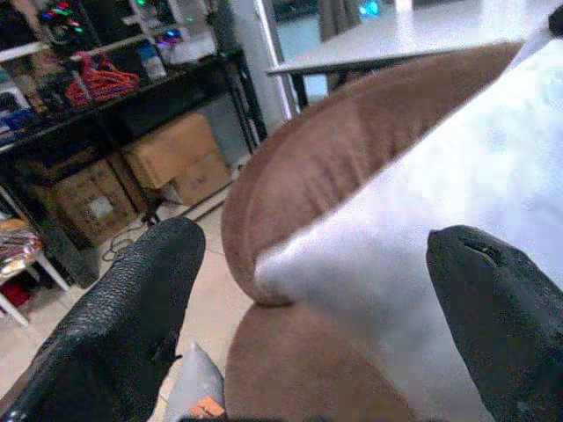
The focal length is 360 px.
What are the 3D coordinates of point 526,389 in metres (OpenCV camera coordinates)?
(0.045, 0.034, 0.066)

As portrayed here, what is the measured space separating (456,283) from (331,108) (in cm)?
65.6

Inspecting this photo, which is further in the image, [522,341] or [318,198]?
[318,198]

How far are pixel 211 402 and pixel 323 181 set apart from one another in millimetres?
432

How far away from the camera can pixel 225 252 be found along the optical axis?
679 mm

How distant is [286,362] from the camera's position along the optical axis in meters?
0.58

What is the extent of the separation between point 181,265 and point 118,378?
1.06 inches

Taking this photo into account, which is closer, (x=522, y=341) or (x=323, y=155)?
(x=522, y=341)

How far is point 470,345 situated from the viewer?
8.6 cm

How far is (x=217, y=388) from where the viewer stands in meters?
0.63

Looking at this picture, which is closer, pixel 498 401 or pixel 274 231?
pixel 498 401

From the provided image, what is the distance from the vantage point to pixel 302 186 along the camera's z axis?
0.67 m

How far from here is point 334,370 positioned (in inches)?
21.26

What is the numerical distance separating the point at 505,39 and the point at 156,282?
81.5 cm

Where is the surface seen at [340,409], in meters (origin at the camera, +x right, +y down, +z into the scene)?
(0.079, 0.274, 0.490)

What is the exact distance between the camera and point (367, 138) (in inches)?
26.60

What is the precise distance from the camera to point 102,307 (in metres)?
0.06

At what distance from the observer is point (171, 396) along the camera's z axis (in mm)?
654

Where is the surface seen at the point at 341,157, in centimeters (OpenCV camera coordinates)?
(11.1, -10.0, 68.3)

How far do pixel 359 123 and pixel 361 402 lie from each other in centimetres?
47.2

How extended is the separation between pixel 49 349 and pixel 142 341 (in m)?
0.01
